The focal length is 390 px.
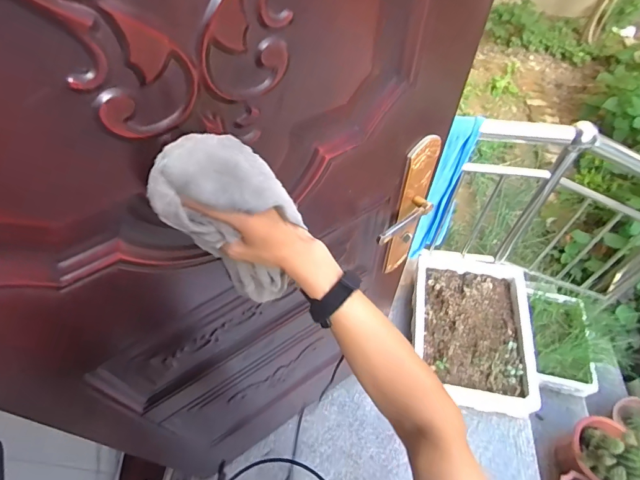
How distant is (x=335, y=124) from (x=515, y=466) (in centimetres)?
151.9

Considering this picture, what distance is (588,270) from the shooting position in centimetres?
201.3

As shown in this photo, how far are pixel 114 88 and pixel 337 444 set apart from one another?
1.451m

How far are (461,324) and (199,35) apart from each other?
1.496 metres

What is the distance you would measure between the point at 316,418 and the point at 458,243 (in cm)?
135.9

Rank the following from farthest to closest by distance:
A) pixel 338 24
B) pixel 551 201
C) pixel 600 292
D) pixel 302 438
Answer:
pixel 551 201 → pixel 600 292 → pixel 302 438 → pixel 338 24

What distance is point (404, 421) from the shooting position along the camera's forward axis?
1.302ft

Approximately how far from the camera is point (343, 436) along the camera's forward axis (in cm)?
144.4

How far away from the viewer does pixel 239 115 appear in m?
0.384

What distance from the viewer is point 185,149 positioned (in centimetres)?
35.6

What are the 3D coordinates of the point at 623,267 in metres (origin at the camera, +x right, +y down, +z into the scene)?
(1.412, 0.128, 1.796)

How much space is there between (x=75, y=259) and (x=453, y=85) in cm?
54.0

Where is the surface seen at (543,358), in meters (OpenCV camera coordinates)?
(0.933, 0.493, 1.611)

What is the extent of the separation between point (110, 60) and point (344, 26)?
229 millimetres

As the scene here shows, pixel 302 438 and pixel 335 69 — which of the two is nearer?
pixel 335 69

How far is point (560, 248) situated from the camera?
7.256 feet

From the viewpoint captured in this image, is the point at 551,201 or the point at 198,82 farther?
the point at 551,201

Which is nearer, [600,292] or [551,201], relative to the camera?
[600,292]

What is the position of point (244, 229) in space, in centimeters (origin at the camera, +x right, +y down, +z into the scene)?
(-7.5, -1.0, 38.0)

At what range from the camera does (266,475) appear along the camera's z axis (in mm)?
1354

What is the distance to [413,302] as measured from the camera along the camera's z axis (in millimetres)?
1679

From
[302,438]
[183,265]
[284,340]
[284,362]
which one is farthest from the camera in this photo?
[302,438]

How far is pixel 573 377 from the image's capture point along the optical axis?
1572 millimetres
